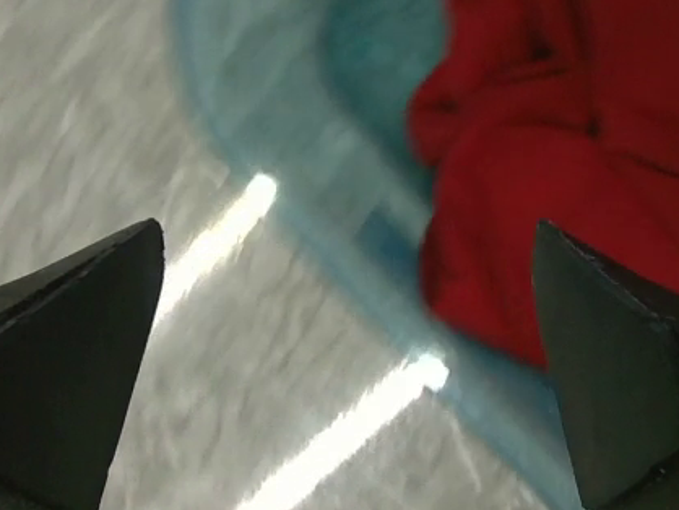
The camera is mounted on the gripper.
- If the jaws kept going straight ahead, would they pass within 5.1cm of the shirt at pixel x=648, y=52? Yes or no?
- no
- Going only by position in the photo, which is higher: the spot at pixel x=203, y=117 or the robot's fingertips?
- the spot at pixel x=203, y=117
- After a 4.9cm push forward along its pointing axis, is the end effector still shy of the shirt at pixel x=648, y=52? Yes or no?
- yes
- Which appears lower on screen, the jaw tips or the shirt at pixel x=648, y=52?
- the jaw tips
